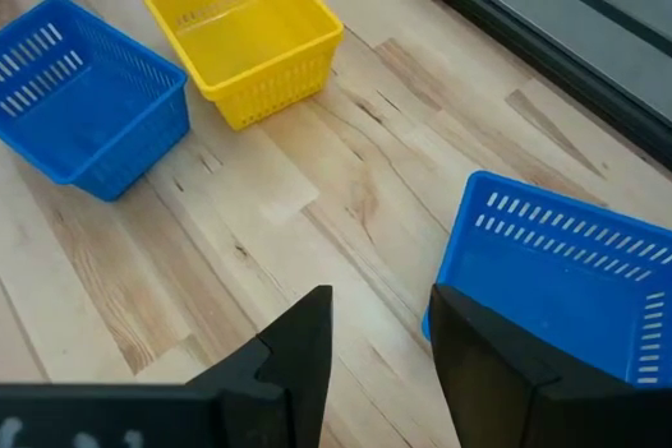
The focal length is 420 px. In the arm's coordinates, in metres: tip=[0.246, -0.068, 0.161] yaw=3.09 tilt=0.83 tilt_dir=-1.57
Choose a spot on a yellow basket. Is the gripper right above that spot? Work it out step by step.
Yellow basket: pixel (254, 45)
Going straight down, the gripper lands at: (371, 385)
Offset right in the image ≈ -0.099 m
Offset up in the image ≈ 0.294 m
Image right, in the arm's axes = (cos(yaw), sin(yaw)) = (cos(3.09), sin(3.09)) = (-0.999, 0.052)
Image up, in the arm's axes = (-sin(yaw), cos(yaw)) = (-0.052, -0.999)
Move = offset right × image right + offset up × image up = -0.099 × (-0.999, 0.052) + 0.294 × (-0.052, -0.999) = (0.084, -0.299) m
Target = tip + move = (0.246, -0.068) + (0.084, -0.299) = (0.330, -0.367) m
Distance to move = √(0.084² + (-0.299)²) = 0.311 m
Lined up (within 0.02 m)? 0.311 ≥ 0.02, so no
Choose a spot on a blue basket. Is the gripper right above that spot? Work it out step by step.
Blue basket: pixel (73, 93)
Going straight down, the gripper lands at: (371, 385)
Offset right in the image ≈ -0.258 m
Offset up in the image ≈ 0.242 m
Image right, in the arm's axes = (cos(yaw), sin(yaw)) = (cos(3.09), sin(3.09)) = (-0.999, 0.052)
Image up, in the arm's axes = (-sin(yaw), cos(yaw)) = (-0.052, -0.999)
Move = offset right × image right + offset up × image up = -0.258 × (-0.999, 0.052) + 0.242 × (-0.052, -0.999) = (0.245, -0.255) m
Target = tip + move = (0.246, -0.068) + (0.245, -0.255) = (0.491, -0.323) m
Distance to move = √(0.245² + (-0.255)²) = 0.354 m
Lined up (within 0.02 m)? 0.354 ≥ 0.02, so no
